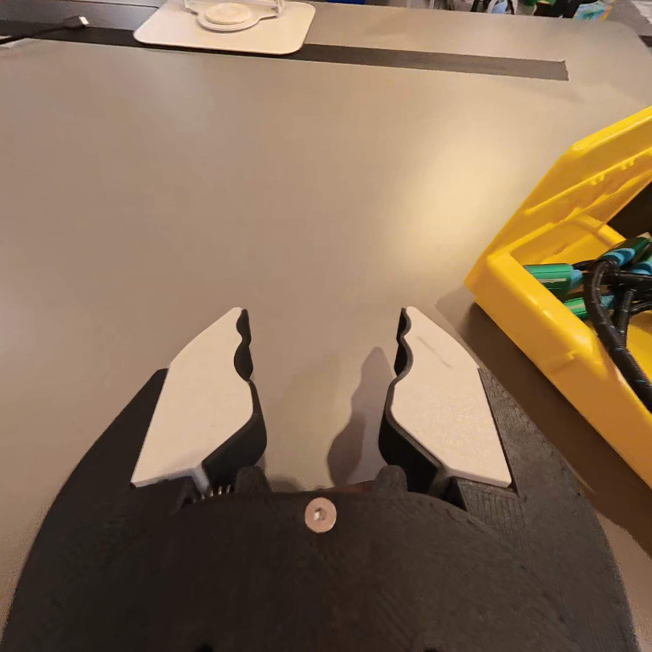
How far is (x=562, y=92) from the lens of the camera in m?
0.32

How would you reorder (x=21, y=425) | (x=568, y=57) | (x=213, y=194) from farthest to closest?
(x=568, y=57) → (x=213, y=194) → (x=21, y=425)

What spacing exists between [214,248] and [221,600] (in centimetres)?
21.5

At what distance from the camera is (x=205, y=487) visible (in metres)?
0.06

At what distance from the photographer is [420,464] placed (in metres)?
0.07

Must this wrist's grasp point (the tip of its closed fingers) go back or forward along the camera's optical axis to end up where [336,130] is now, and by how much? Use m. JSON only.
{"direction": "forward", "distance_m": 0.139}

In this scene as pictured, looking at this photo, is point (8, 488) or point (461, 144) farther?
point (461, 144)

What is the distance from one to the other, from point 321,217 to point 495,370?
0.17 meters

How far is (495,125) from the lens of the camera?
0.947 ft

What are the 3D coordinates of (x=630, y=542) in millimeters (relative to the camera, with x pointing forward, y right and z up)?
(135, 151, -107)

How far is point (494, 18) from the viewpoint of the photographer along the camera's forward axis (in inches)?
16.03

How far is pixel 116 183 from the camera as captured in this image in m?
0.25

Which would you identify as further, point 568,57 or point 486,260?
point 568,57

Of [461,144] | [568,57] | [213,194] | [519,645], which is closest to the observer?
[519,645]

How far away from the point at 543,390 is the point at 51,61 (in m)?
0.62

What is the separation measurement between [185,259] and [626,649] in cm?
24.8

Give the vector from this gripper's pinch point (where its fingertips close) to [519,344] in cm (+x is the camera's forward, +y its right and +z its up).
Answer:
(1.1, 11.1, -1.9)

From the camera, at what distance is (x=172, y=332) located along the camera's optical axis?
0.603ft

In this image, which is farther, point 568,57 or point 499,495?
point 568,57

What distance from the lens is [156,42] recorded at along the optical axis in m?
0.36

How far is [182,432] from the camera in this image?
69 millimetres

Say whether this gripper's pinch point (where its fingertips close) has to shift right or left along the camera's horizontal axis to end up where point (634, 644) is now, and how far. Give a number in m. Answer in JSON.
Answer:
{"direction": "right", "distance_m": 0.046}

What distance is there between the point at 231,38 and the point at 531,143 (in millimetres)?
396

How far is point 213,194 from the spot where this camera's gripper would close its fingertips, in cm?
17.6

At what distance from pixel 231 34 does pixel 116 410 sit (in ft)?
1.60

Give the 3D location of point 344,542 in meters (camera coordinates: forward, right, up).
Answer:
(0.046, 0.003, -0.037)

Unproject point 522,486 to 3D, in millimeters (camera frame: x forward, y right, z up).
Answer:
(58, 41, -34)
